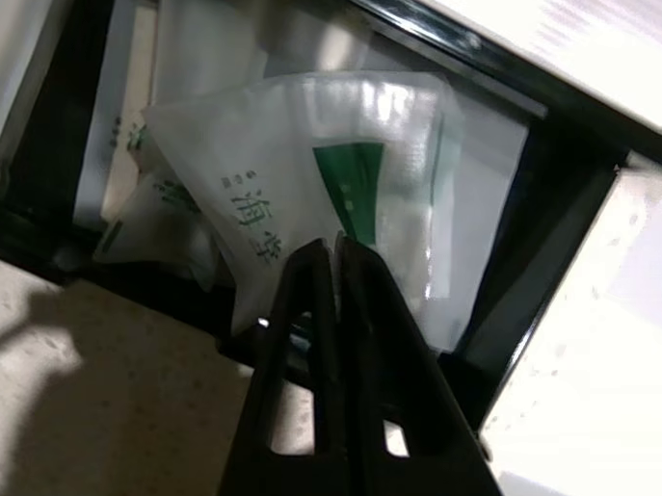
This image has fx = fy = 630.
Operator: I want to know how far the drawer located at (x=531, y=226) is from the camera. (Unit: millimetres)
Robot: ~203 millimetres
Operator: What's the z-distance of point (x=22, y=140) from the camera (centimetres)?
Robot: ~19.3 centimetres
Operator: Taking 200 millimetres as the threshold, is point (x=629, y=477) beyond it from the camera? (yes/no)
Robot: yes
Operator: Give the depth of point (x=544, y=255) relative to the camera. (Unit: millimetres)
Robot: ~197 millimetres
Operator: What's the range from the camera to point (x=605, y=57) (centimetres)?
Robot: ~15.8 centimetres
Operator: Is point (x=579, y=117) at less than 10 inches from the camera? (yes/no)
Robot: yes
